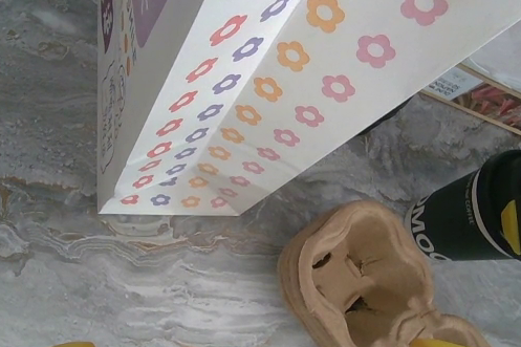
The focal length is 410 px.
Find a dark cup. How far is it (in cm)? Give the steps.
Pixel: (453, 224)
Edge pixels: (483, 259), (485, 164)
Apparent size = √((485 − 483)² + (259 − 164)²) = 95 px
Actual size ≈ 7.9 cm
Distance from the camera = focal length × actual size ÷ apparent size = 410 × 7.9 ÷ 95 = 34.1 cm
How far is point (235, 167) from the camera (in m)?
0.262
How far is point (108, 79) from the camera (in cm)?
28.6
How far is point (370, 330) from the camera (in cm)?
30.1
